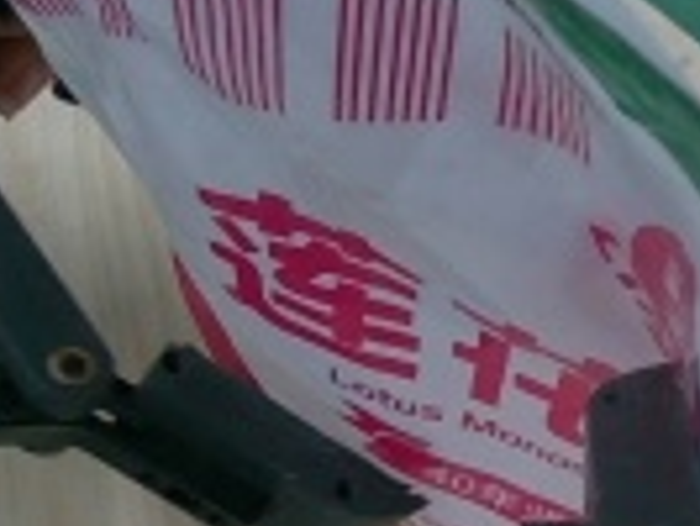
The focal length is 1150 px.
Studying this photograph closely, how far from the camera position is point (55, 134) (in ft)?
1.034

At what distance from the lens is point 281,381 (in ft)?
0.549

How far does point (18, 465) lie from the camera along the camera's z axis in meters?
0.253

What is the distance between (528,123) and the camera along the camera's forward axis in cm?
9.9

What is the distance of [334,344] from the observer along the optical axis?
6.18 inches

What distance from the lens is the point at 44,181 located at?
1.001ft

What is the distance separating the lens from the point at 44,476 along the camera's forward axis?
25.0 cm
